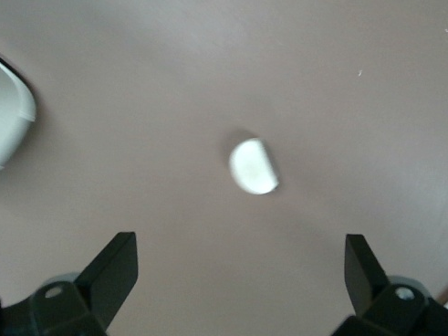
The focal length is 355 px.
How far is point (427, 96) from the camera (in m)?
0.424
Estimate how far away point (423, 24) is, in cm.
41.6
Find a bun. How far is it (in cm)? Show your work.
Location: (255, 166)
Edge pixels: (240, 142), (264, 193)
Span in the image = sqrt((264 - 240)**2 + (193 - 142)**2) = 56 px
Physical span ~ 6.5 cm
Distance = focal length * physical span / span in the image = 355 * 6.5 / 56 = 41.2 cm
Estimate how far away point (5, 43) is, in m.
0.434
